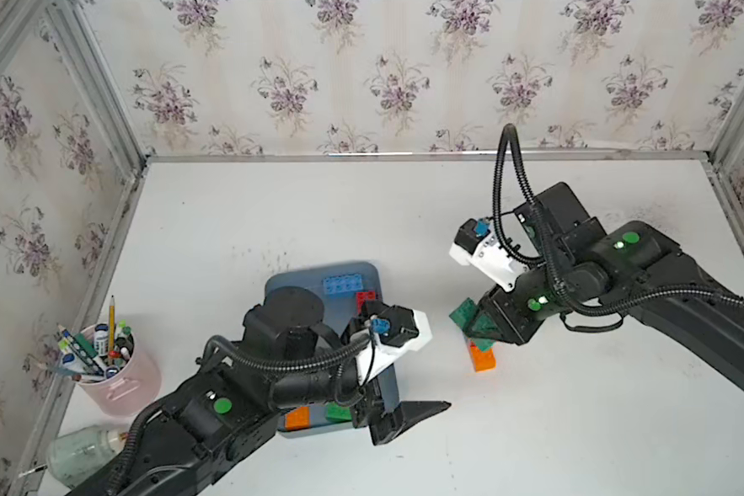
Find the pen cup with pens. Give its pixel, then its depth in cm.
(113, 370), 82.1 cm
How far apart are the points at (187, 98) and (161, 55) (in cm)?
9.9
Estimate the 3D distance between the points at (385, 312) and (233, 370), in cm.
17.3
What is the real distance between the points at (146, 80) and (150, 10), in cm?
14.9
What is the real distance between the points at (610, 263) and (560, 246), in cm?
7.2
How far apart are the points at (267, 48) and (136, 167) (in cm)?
39.6
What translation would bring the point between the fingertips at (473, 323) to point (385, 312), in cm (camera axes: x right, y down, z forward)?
-10.8, -3.3, -11.9
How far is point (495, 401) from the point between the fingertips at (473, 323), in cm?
19.8
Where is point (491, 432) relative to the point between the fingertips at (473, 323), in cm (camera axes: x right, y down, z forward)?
3.6, 17.4, 9.5
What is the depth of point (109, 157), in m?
1.205
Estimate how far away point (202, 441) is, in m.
0.515
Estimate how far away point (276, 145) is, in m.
1.246
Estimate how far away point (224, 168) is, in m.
1.245
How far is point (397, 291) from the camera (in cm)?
104.1
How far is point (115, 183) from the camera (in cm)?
122.7
